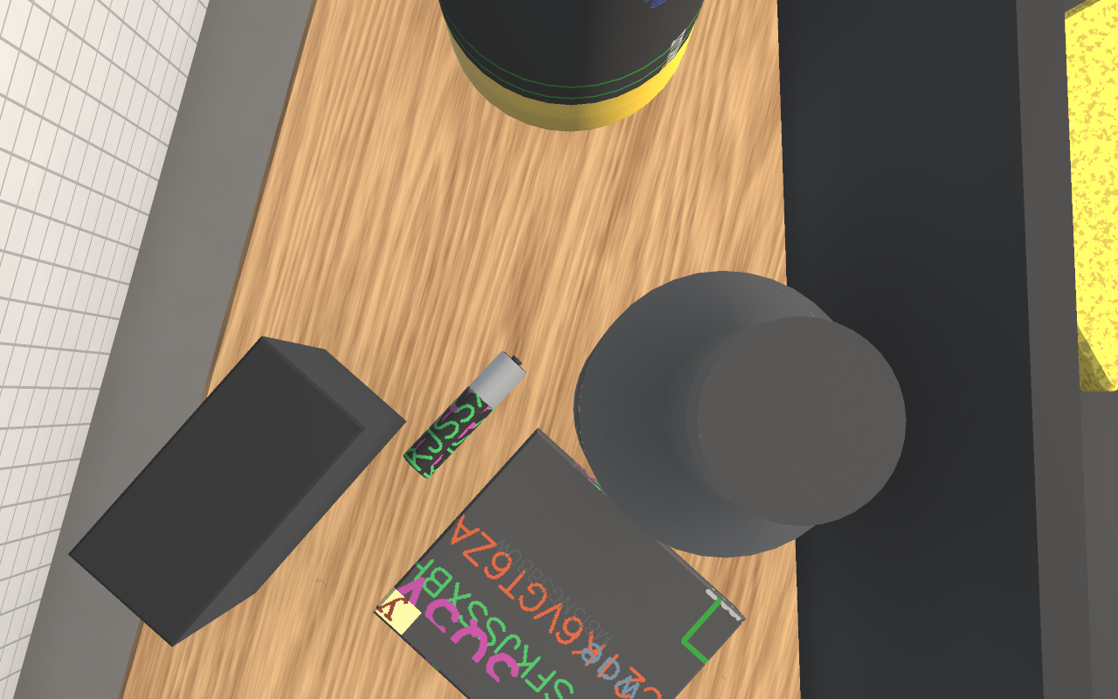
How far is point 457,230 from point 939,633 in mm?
215

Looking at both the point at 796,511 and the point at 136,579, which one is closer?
the point at 796,511

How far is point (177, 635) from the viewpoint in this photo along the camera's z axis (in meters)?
0.336

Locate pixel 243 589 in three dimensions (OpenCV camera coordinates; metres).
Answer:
(-0.086, 0.065, 0.384)

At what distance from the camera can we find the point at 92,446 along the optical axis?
1262 millimetres

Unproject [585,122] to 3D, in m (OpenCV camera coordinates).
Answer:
(0.008, -0.068, 0.424)

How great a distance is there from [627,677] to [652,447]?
162mm

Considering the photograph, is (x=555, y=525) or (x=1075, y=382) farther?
(x=555, y=525)

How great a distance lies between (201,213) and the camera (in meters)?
1.270

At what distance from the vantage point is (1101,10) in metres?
0.405

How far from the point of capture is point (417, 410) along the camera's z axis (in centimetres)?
43.3

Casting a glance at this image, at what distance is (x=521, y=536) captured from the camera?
1.332 feet

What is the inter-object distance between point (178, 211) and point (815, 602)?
38.70 inches

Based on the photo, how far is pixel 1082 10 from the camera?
1.330ft

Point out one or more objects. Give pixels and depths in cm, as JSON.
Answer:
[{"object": "bottle", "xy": [740, 416], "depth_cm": 20.2}]

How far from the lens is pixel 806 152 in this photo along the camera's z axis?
39.4 cm

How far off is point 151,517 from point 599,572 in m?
0.131

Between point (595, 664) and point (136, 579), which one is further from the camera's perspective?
point (595, 664)
